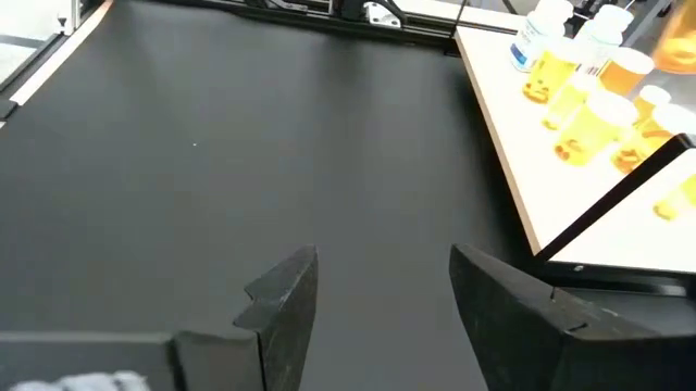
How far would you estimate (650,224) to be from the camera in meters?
0.334

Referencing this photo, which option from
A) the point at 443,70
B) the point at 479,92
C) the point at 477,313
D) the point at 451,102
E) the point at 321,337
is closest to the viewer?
the point at 477,313

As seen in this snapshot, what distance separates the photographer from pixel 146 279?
0.273 metres

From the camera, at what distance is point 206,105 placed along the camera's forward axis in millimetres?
401

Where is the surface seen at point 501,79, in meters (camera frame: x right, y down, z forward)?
(0.198, -0.152, 0.453)

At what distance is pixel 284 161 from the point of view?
0.369 metres

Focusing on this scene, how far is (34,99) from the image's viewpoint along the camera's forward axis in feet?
1.198

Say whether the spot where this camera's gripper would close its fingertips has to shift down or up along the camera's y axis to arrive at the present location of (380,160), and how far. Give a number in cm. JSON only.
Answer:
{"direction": "up", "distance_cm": 6.0}

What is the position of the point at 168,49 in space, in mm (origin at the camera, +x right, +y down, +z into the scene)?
(-236, -192, 454)

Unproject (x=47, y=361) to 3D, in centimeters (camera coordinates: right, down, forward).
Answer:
(-3.0, 1.6, 3.5)

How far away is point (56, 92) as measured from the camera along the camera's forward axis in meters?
0.376

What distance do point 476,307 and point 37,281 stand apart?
317 mm

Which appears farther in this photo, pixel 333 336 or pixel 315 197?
pixel 315 197

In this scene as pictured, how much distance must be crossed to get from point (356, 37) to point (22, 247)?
47.9 cm

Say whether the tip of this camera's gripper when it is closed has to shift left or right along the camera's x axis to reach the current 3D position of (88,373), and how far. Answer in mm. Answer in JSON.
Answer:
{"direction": "left", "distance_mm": 37}

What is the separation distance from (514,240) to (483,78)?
0.714 feet

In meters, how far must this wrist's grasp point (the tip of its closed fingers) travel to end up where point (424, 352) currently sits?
0.200

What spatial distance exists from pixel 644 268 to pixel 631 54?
262mm

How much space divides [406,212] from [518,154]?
136 mm

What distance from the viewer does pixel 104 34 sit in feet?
1.479

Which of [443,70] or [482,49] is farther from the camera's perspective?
[443,70]

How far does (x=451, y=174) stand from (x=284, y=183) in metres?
0.187

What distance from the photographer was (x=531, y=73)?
434 millimetres

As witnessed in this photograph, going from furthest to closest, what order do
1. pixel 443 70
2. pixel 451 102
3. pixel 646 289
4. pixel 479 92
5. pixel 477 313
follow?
1. pixel 443 70
2. pixel 451 102
3. pixel 479 92
4. pixel 646 289
5. pixel 477 313

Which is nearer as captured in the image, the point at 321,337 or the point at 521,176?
the point at 321,337

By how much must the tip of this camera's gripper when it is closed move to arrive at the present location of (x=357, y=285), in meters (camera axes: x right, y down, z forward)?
(-0.004, 0.056, 0.190)

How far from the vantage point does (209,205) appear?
0.322 meters
